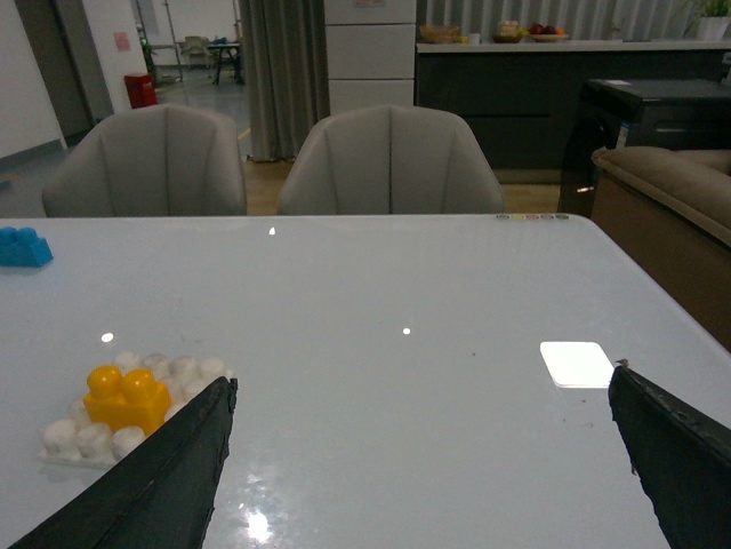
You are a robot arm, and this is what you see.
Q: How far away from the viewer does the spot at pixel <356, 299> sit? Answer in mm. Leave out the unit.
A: 627
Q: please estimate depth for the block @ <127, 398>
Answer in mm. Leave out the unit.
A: 388
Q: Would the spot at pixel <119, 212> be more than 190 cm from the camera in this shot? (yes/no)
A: No
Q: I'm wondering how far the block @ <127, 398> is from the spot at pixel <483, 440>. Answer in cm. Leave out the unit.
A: 31.6
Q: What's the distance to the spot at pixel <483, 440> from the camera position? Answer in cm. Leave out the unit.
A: 41.2
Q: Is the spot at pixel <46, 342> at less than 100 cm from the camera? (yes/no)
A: Yes
